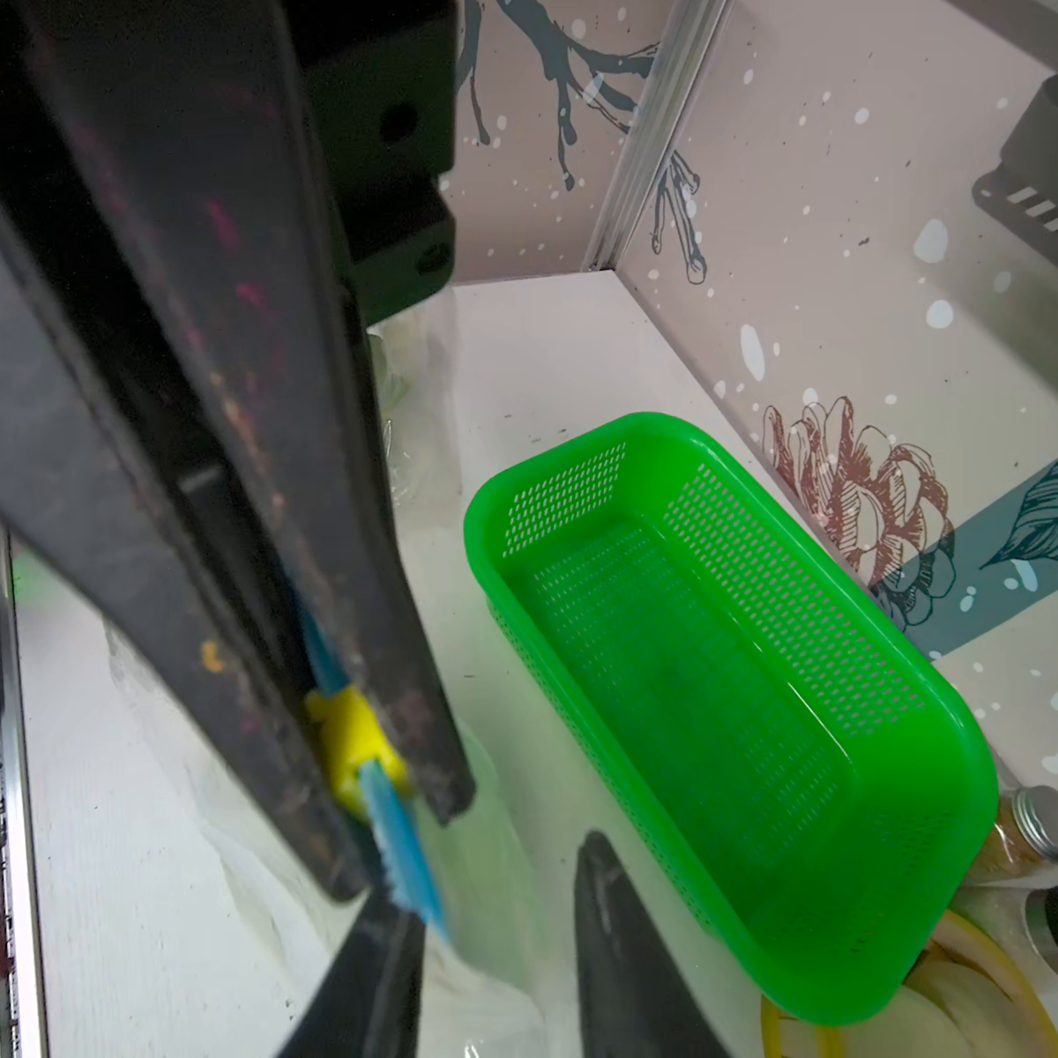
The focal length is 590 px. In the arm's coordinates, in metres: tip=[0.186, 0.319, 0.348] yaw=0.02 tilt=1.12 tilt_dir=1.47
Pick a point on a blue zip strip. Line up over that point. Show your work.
Blue zip strip: at (406, 861)
Going straight down, the gripper lands at: (357, 957)
Error right in the picture ≈ -0.018 m, ignoring height (the point only appears right of the landing spot because of the viewpoint)
Error up in the picture ≈ -0.006 m, ignoring height (the point only appears above the landing spot because of the viewpoint)
Picture right, in the arm's axes = (cos(yaw), sin(yaw)) = (cos(0.02), sin(0.02)) = (1.000, 0.020)
Picture up, in the arm's axes = (-sin(yaw), cos(yaw)) = (-0.020, 1.000)
Move = error right × picture right + error up × picture up = -0.018 × (1.000, 0.020) + (-0.006) × (-0.020, 1.000) = (-0.018, -0.006) m
Goal = tip + move = (0.186, 0.319) + (-0.018, -0.006) = (0.168, 0.313) m
Length of the move = √((-0.018)² + (-0.006)²) = 0.019 m
Lined up before moving (within 0.02 m)? 0.019 < 0.02, so yes
